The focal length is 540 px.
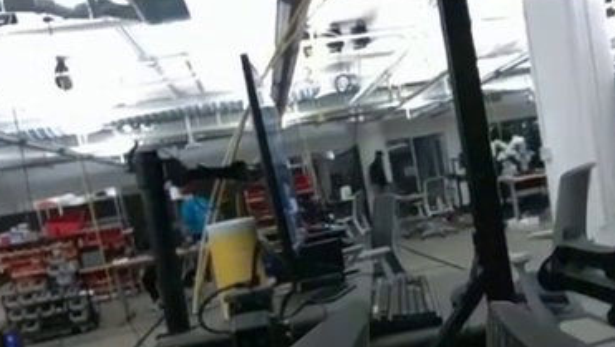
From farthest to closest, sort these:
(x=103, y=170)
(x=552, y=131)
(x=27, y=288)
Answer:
(x=103, y=170)
(x=27, y=288)
(x=552, y=131)

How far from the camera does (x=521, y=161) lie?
13.701 feet

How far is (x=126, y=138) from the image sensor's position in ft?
15.849

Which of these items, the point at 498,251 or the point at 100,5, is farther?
the point at 100,5

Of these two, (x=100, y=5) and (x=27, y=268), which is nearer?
(x=100, y=5)

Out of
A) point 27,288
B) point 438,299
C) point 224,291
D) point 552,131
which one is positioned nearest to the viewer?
point 224,291

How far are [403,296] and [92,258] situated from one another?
13.182 ft

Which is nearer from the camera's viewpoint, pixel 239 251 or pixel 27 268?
pixel 239 251

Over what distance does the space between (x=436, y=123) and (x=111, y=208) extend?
2.798m

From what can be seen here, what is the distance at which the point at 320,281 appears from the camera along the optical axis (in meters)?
1.123

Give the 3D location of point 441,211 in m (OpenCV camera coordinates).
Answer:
(1.137, 0.320, 4.425)

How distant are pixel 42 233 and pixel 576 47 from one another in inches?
163.94

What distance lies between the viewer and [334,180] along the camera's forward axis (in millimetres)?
4603

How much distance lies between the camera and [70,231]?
14.915 feet

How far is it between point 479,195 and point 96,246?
14.150ft

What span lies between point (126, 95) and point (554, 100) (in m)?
3.370

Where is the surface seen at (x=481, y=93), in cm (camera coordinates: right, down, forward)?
(24.5, -11.2, 74.3)

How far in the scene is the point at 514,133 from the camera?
4.203 m

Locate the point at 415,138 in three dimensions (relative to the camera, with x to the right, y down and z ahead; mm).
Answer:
(919, -291, 4512)

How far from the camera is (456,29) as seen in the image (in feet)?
2.411

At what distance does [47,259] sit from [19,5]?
1.956 metres

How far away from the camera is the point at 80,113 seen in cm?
470.5

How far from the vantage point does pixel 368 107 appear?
4582 mm
